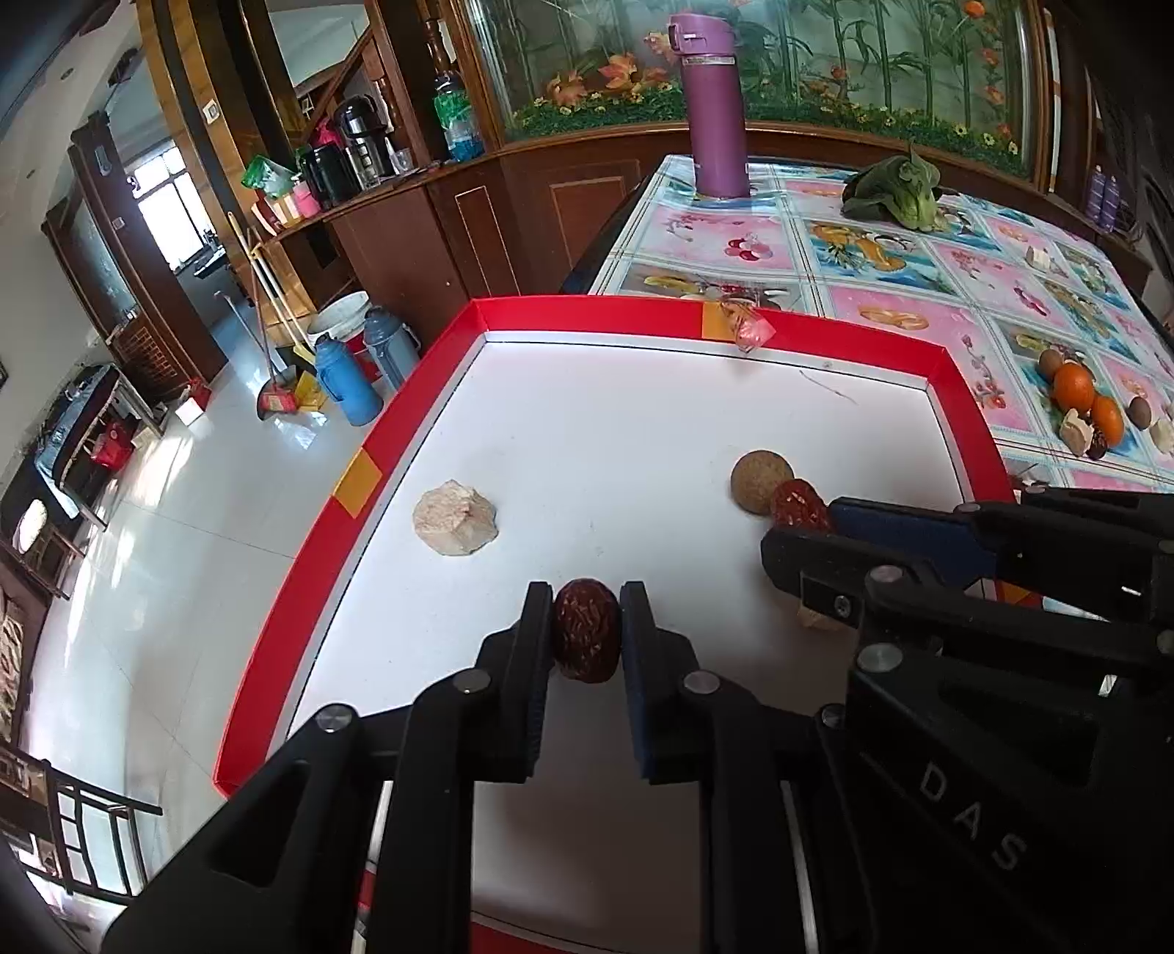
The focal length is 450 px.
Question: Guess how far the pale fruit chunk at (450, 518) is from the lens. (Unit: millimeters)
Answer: 152 millimeters

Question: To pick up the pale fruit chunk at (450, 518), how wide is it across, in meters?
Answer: 0.029 meters

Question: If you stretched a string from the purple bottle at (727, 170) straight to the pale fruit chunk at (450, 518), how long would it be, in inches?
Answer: 18.4 inches

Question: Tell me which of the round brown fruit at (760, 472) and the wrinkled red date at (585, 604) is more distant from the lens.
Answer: the round brown fruit

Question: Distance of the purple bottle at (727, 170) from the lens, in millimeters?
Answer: 385 millimeters

